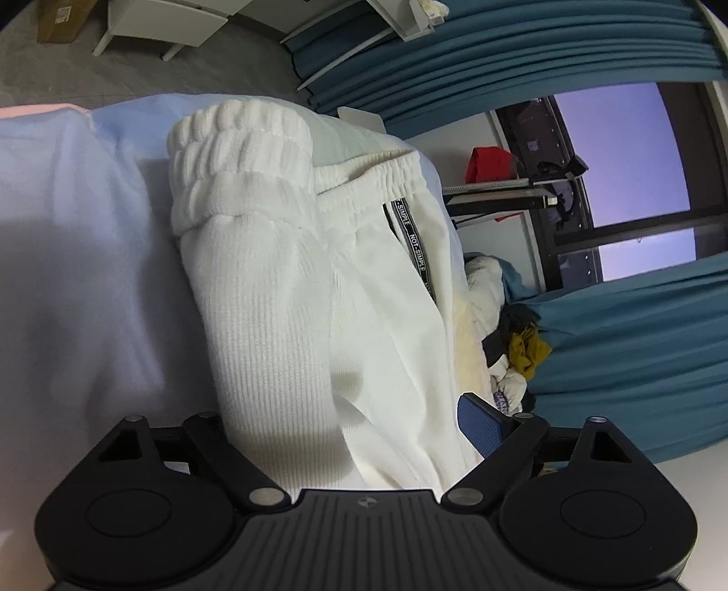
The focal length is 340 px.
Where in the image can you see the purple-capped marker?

can't see any purple-capped marker

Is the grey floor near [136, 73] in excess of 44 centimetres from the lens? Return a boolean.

true

